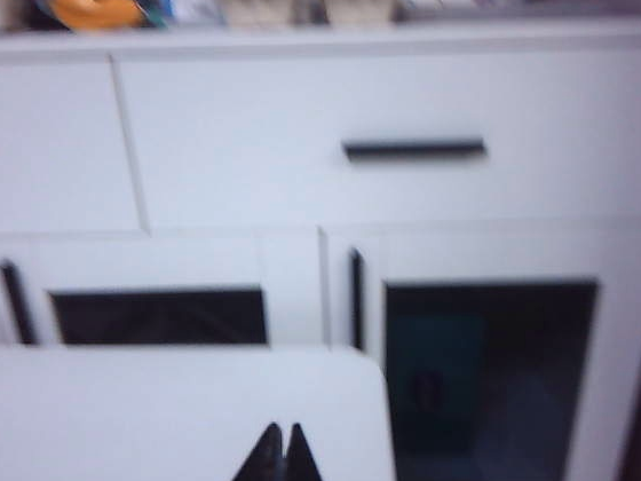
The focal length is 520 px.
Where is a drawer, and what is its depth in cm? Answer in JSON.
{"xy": [582, 131], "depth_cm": 54.8}
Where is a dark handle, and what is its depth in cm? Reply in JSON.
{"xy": [459, 148], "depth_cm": 54.4}
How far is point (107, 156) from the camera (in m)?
0.556
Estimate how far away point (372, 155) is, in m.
0.549
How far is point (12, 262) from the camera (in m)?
0.604
